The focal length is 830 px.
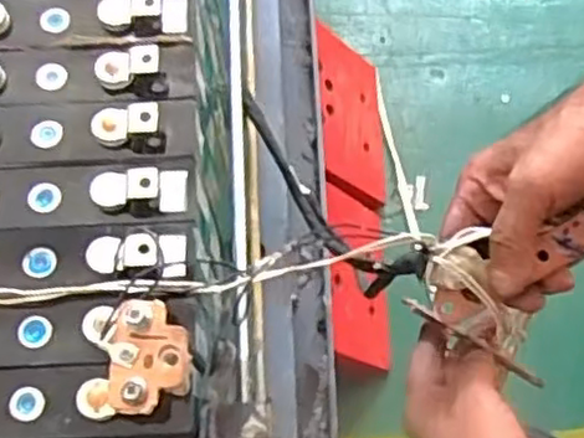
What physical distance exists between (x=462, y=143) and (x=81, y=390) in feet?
4.093

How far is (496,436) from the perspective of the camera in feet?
1.493

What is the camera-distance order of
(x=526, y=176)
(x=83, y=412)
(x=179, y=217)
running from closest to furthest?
(x=83, y=412)
(x=179, y=217)
(x=526, y=176)

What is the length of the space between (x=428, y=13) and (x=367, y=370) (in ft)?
2.327

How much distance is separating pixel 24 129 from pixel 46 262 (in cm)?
6.6

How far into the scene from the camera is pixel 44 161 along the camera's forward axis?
38.2 cm

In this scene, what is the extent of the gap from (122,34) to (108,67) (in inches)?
0.84

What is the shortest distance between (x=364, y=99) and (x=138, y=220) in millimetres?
1119

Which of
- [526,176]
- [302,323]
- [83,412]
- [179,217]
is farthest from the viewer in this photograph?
[302,323]

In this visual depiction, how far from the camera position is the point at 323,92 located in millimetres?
1349

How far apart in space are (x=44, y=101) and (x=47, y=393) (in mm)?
137

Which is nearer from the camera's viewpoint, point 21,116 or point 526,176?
point 21,116

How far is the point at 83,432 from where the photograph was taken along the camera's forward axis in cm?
33.7

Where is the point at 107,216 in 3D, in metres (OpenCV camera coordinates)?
(-0.081, -0.001, 0.370)

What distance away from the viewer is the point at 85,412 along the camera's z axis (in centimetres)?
33.3

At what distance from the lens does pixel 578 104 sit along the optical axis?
0.443m

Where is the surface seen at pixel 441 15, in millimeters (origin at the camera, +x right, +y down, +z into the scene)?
(282, -381, 1590)

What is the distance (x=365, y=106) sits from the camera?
4.738 ft

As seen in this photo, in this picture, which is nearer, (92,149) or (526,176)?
(92,149)

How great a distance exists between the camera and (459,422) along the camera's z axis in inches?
18.46

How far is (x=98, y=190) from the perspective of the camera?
0.372 meters

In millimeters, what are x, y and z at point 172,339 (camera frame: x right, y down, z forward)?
(-48, 49, 336)
